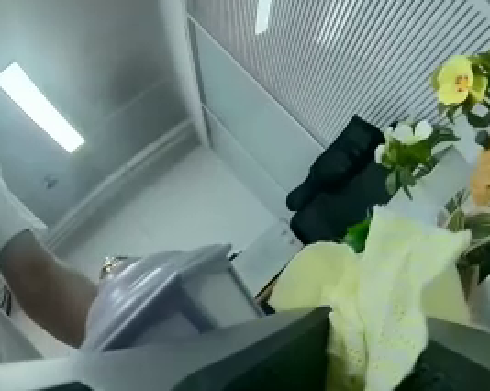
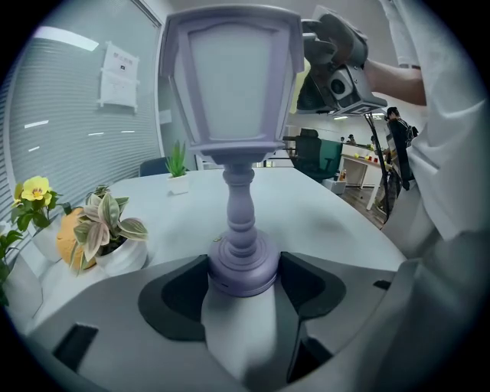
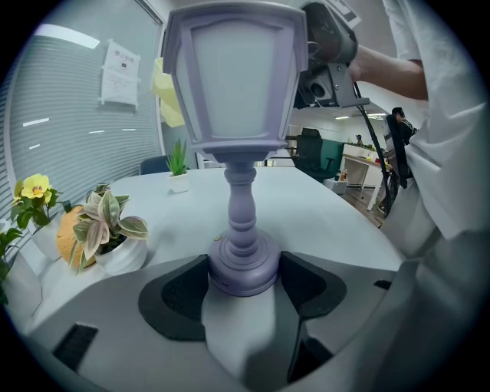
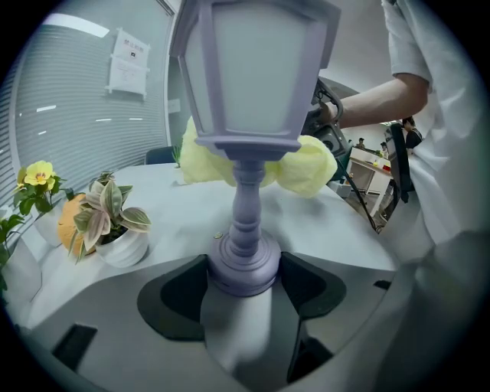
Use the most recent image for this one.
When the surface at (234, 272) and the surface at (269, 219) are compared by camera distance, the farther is the surface at (269, 219).
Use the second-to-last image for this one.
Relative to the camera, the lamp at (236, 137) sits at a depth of 0.04m.
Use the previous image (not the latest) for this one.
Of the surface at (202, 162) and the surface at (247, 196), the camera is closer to the surface at (247, 196).
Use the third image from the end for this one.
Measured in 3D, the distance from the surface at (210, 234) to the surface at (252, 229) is 0.10m.
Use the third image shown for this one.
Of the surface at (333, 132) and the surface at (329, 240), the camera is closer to the surface at (329, 240).
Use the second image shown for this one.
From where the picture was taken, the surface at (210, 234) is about 0.15m away.
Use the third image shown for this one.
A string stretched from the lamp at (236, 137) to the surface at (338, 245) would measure 0.17m.
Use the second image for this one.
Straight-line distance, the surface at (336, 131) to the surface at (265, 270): 4.43m.
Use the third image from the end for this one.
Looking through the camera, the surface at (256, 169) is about 0.48m away.
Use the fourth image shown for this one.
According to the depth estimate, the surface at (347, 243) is 0.13m from the camera.
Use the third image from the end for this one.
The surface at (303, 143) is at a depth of 1.81m.
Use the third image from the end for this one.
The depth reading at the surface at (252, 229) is 0.08m.
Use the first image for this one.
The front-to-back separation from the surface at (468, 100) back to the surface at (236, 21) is 1.15m.
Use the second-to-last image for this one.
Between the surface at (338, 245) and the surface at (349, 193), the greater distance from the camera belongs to the surface at (349, 193).
